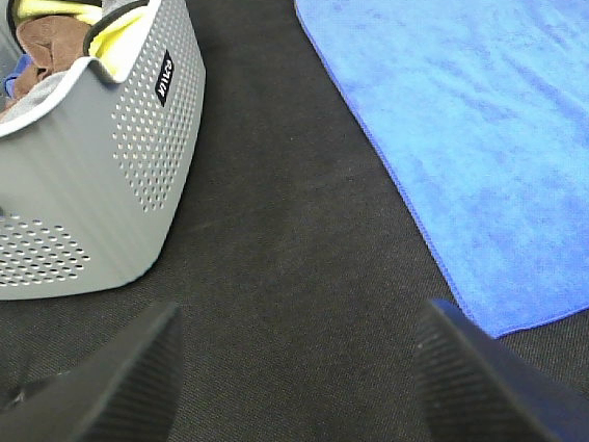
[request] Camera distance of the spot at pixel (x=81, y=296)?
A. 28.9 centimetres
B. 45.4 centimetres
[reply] B. 45.4 centimetres
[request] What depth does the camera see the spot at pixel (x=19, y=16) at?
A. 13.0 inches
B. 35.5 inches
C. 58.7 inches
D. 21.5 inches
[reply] D. 21.5 inches
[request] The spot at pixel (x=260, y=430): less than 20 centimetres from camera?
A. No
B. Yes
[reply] A. No
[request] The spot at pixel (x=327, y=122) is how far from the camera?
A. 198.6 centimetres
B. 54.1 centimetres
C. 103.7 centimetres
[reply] B. 54.1 centimetres
